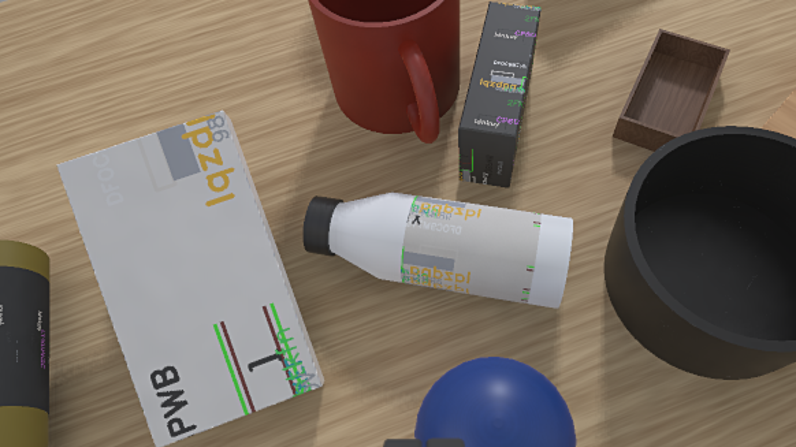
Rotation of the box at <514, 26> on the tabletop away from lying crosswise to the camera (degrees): 76
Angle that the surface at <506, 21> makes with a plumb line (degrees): 90
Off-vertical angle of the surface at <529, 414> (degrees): 67
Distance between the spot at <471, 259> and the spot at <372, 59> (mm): 116
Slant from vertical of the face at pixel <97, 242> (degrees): 66
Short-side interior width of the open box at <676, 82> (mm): 38
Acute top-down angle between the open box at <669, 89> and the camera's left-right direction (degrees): 62
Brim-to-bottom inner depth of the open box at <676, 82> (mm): 16
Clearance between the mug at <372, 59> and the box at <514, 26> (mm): 10
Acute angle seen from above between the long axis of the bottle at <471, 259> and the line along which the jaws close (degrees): 12
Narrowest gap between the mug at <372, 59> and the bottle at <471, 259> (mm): 31
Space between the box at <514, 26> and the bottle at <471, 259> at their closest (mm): 29
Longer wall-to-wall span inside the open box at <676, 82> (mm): 69
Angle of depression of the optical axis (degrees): 61
